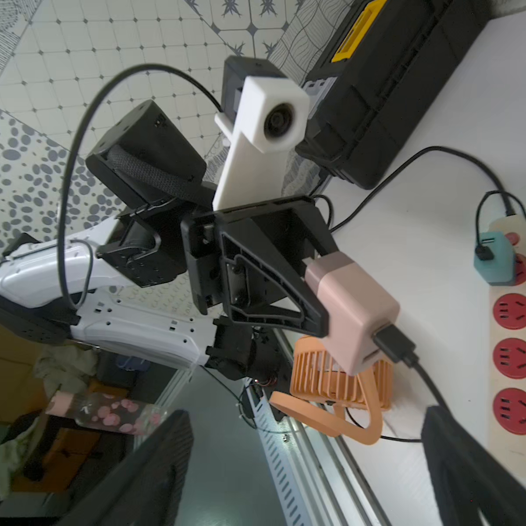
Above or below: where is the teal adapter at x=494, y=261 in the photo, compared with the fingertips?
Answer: Above.
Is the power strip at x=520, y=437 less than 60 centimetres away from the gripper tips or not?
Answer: Yes.
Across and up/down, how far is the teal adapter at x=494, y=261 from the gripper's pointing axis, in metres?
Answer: 0.185 metres right, 0.045 metres down.
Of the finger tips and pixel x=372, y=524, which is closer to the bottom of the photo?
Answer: Pixel x=372, y=524.
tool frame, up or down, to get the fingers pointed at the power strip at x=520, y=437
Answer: Down.
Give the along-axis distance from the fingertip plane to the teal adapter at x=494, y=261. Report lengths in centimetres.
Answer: 19.8 centimetres.
